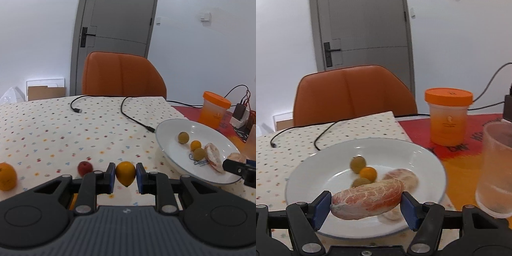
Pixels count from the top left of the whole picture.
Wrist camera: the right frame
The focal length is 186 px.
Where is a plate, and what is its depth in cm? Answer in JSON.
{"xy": [312, 175], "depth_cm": 26.9}
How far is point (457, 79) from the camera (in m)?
0.96
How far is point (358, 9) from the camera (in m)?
1.32
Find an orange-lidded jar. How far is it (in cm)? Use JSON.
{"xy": [448, 120], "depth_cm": 33.1}
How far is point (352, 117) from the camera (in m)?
0.71
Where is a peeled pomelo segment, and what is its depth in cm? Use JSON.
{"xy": [367, 199], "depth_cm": 12.2}
